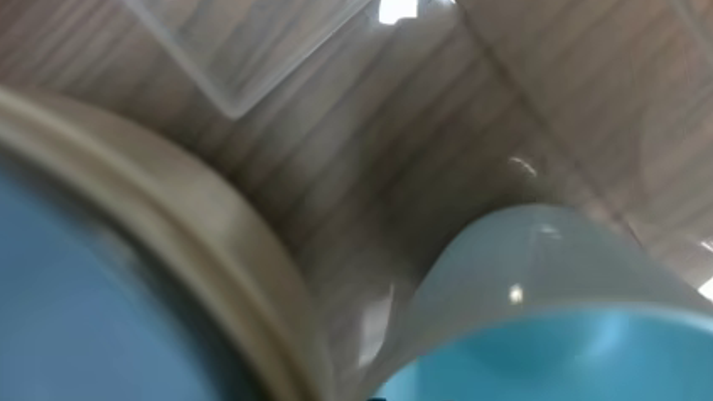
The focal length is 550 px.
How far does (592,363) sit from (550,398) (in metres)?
0.016

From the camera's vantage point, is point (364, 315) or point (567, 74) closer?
point (567, 74)

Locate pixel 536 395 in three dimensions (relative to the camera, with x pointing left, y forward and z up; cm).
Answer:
(-5.2, 15.1, -5.7)

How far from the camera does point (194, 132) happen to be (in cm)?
16.6

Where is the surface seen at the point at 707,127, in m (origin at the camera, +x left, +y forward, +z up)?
(-0.100, 0.146, 0.021)

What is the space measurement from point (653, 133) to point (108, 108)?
15.7 centimetres

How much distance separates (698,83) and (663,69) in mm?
11

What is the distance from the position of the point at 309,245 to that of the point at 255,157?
31mm

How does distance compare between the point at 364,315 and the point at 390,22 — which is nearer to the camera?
the point at 390,22

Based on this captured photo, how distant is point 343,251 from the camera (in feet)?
0.553

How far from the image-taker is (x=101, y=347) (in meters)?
0.154

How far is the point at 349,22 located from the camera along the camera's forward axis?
15.3 cm

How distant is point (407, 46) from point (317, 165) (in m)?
0.042

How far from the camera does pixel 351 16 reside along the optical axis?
153 mm

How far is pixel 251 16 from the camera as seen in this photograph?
0.156 meters

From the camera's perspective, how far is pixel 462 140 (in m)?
0.156

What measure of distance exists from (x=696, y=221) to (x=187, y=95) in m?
0.153

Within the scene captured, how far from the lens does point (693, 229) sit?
15.3cm

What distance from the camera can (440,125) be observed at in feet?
0.513

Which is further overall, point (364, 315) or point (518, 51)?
point (364, 315)

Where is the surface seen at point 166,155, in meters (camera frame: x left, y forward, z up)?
(0.052, 0.160, 0.012)
